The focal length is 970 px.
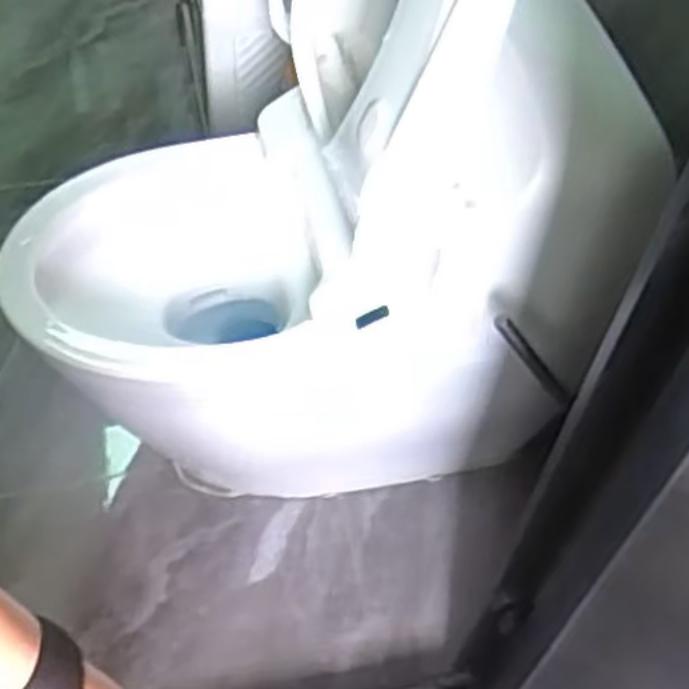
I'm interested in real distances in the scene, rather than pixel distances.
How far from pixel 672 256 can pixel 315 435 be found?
2.194ft

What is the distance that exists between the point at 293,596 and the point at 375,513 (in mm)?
155

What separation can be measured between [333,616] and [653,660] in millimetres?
614

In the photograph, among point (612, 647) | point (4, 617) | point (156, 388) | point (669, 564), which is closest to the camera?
point (4, 617)

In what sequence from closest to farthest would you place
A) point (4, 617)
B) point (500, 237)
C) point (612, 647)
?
point (4, 617), point (612, 647), point (500, 237)

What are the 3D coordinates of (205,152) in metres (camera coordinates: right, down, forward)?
(-0.174, -0.241, 1.199)

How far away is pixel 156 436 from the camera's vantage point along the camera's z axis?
1.213m

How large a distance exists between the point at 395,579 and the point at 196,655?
0.897 feet

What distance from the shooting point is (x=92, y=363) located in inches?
39.67

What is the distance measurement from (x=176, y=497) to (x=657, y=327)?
35.19 inches

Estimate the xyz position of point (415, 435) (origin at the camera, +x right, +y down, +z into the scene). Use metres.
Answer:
(0.086, 0.110, 1.204)

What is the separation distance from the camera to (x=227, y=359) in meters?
1.035

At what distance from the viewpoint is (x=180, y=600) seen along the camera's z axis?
4.187 ft

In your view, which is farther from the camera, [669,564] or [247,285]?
[247,285]

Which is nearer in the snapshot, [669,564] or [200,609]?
[669,564]

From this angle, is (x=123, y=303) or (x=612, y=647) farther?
(x=123, y=303)

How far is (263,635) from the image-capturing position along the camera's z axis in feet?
4.210

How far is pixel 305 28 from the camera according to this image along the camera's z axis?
1057mm

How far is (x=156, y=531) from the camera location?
4.295 ft

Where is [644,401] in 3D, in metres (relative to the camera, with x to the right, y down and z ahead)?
(0.193, 0.036, 0.634)

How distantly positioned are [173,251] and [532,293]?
0.471 metres

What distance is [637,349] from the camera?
61.2cm

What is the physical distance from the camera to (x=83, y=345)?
1.011 metres
